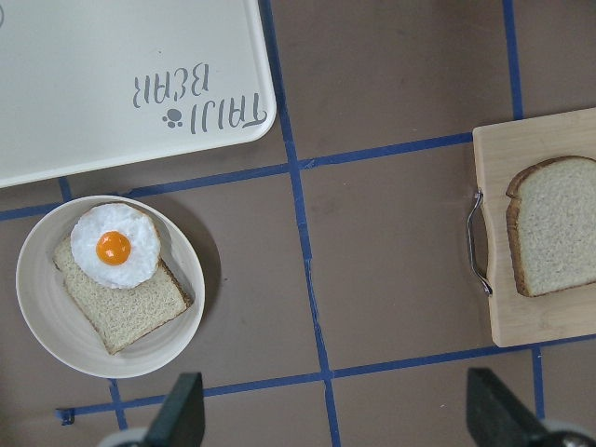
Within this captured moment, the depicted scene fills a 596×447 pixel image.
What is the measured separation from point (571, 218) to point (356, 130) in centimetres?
23.5

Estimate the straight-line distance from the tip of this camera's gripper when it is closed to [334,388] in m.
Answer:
0.360

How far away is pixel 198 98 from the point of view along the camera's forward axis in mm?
441

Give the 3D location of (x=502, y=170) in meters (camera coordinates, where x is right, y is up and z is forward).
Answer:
(0.202, 0.051, 0.438)

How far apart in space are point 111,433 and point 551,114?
1.993 ft

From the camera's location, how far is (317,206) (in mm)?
460

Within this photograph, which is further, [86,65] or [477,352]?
[477,352]

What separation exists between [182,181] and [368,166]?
19.8cm

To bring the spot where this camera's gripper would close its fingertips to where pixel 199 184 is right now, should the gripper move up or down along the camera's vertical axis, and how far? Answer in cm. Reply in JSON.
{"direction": "up", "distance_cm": 9.8}

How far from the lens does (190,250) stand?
1.452 ft

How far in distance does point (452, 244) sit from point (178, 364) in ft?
1.100

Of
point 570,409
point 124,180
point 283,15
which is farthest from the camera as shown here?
point 570,409

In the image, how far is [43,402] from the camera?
500mm

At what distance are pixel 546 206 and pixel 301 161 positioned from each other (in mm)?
252

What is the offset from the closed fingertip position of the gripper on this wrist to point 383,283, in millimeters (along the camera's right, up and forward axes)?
(77, -9, 313)

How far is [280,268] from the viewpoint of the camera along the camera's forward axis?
1.547 ft

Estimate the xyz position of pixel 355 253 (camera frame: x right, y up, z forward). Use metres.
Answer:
(0.056, -0.036, 0.468)

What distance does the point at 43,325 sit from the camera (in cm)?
46.5

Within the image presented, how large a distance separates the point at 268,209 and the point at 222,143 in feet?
0.276

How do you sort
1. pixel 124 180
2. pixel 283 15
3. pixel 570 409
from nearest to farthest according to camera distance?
pixel 283 15
pixel 124 180
pixel 570 409

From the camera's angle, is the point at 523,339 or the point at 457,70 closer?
the point at 457,70

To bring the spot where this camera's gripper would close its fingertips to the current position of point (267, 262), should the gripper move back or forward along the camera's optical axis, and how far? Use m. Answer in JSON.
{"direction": "forward", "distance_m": 0.311}

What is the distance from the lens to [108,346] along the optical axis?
0.470 metres

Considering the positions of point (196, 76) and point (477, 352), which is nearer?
point (196, 76)

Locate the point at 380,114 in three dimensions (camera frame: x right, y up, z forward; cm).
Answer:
(7.9, 11.0, 44.4)

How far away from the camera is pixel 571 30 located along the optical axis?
42.9 cm

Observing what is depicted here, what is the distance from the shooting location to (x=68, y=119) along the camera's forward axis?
44.5 centimetres
